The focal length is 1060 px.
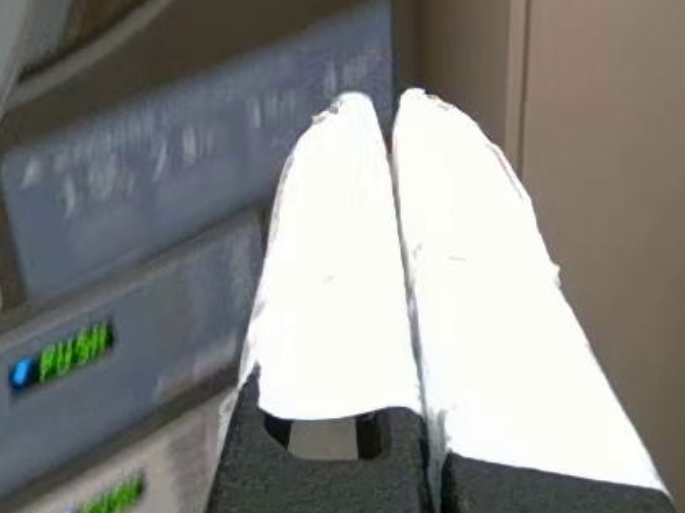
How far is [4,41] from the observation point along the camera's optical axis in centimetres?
23.5

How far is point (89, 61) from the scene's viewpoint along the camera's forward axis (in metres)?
0.578

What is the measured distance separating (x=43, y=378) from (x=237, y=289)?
0.486ft

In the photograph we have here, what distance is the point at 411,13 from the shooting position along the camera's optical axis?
0.751 m

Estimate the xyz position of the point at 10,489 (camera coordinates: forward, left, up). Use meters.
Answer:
(0.656, 0.201, -0.140)

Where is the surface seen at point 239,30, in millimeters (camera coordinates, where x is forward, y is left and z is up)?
(643, 63, 138)

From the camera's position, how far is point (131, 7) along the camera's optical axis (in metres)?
0.585

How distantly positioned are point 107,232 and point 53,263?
1.47 inches

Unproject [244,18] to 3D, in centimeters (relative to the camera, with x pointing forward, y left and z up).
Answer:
(64.4, 6.0, 14.5)

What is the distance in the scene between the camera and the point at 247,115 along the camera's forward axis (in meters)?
0.677

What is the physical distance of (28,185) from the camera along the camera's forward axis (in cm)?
57.6

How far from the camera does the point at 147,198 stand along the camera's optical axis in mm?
641

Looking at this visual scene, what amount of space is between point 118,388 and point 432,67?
311mm

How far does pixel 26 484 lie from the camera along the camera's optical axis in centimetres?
66.3

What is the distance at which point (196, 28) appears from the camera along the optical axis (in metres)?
0.620

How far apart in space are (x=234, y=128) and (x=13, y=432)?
0.226 metres
